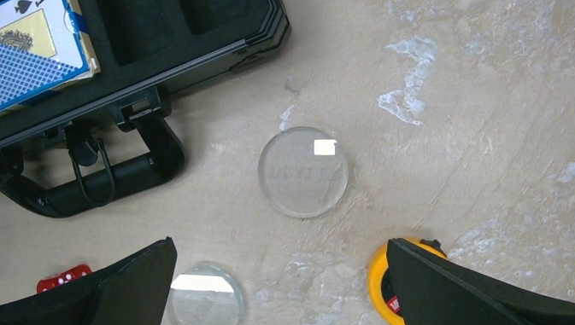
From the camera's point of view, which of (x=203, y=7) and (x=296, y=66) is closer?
(x=203, y=7)

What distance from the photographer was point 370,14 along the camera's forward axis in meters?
0.25

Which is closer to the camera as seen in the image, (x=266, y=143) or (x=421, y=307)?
(x=421, y=307)

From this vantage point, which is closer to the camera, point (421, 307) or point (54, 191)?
point (421, 307)

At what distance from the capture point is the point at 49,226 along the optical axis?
30.3 centimetres

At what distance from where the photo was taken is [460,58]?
245 mm

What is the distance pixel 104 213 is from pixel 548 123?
326 mm

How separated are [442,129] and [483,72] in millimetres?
45

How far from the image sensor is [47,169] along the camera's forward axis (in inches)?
11.77

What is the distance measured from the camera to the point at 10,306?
77mm

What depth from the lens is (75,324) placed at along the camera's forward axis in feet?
0.25

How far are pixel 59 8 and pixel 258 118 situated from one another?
0.468 feet

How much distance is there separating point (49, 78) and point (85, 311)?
20.0 centimetres

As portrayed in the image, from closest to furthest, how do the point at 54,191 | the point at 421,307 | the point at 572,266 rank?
the point at 421,307
the point at 572,266
the point at 54,191

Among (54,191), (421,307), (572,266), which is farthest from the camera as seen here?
(54,191)

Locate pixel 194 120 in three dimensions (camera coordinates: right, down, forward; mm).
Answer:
(-70, -32, 278)

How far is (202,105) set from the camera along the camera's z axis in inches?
10.90

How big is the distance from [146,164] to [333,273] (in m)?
0.15

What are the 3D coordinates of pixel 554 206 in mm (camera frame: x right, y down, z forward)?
(172, 29, 238)

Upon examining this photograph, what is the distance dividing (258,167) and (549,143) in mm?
193

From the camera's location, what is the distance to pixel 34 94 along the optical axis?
231mm

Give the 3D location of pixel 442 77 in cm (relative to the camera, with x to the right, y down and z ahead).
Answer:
(10.4, -5.7, 24.7)

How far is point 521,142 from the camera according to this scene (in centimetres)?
24.0
